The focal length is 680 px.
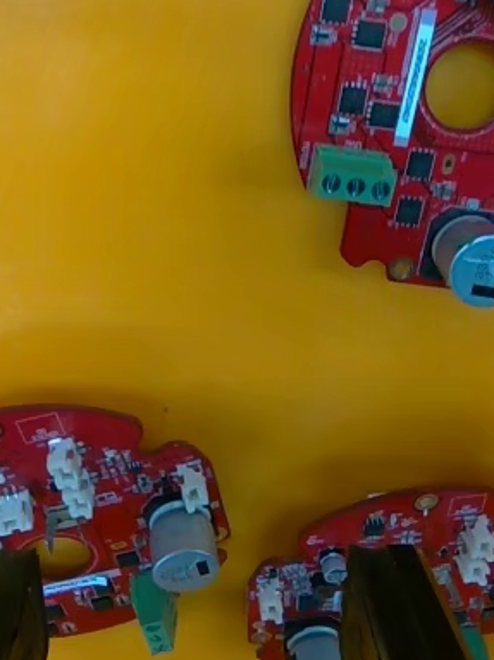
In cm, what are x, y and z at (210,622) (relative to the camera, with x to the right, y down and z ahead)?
(-1.1, 8.7, 21.3)

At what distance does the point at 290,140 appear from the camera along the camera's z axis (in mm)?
146

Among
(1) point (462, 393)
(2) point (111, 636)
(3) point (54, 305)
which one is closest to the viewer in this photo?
(3) point (54, 305)

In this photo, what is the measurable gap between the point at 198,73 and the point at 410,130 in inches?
1.85

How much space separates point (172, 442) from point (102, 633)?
0.252 ft

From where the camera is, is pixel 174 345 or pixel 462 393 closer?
pixel 174 345

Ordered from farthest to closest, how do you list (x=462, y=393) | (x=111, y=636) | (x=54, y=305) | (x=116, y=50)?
(x=111, y=636) > (x=462, y=393) > (x=54, y=305) > (x=116, y=50)

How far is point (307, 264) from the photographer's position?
16.1 cm

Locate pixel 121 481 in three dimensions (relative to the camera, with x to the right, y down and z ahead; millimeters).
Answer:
(-31, 37, 169)

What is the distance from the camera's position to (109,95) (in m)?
0.14

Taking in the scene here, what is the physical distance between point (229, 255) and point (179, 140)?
0.03 meters

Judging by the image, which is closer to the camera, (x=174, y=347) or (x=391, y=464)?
(x=174, y=347)

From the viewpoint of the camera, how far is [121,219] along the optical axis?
0.488 ft

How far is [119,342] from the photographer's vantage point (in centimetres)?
16.3

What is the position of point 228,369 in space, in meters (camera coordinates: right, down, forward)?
(-0.005, 0.010, 0.171)

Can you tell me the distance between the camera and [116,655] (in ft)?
0.70

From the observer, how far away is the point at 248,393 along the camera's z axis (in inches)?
6.92

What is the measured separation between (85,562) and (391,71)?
0.480 feet

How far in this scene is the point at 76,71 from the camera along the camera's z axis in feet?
0.43

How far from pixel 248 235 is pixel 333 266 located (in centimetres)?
2.2

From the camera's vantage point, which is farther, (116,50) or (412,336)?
(412,336)

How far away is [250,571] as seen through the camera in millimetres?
205

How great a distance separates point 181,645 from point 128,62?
0.17m
